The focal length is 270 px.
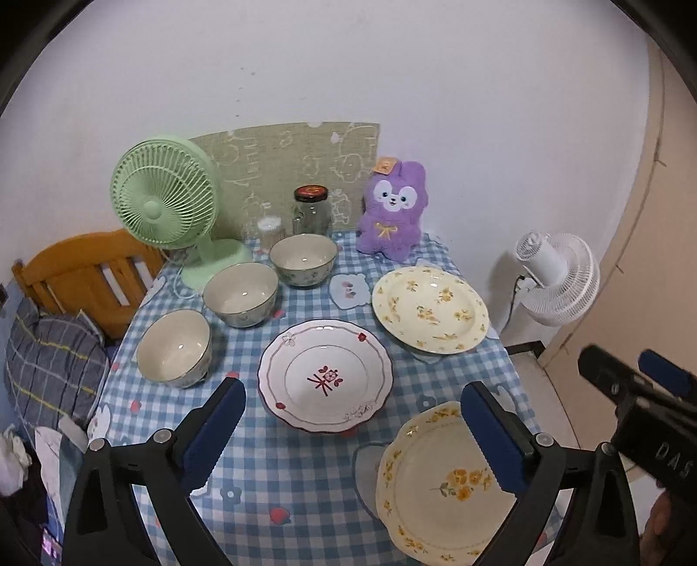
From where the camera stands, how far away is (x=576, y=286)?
0.52 metres

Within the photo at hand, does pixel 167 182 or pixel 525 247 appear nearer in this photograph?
pixel 167 182

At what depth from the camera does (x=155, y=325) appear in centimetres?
32.9

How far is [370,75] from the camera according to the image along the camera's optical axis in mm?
398

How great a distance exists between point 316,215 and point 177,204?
0.28 meters

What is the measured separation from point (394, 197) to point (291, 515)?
22.40 inches

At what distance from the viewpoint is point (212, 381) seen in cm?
35.1

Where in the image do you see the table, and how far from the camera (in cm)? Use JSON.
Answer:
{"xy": [305, 501], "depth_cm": 24.4}

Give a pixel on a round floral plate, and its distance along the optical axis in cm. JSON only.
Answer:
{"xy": [429, 309], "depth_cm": 47.1}

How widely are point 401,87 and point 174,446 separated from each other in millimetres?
636

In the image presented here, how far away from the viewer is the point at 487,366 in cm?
38.5

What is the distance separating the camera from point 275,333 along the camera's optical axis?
0.42m

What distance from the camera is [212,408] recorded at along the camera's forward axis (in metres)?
0.08

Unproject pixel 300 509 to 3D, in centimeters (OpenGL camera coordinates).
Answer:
(-5.8, -23.4, -23.6)

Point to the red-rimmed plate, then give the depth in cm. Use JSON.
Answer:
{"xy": [325, 377], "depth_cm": 36.5}

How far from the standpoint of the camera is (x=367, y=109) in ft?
1.49

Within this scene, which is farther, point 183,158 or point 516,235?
point 516,235

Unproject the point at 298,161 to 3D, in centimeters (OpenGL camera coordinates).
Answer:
(-11.7, 31.4, -52.2)

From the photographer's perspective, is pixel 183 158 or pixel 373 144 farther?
pixel 373 144

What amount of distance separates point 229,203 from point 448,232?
1.906 ft
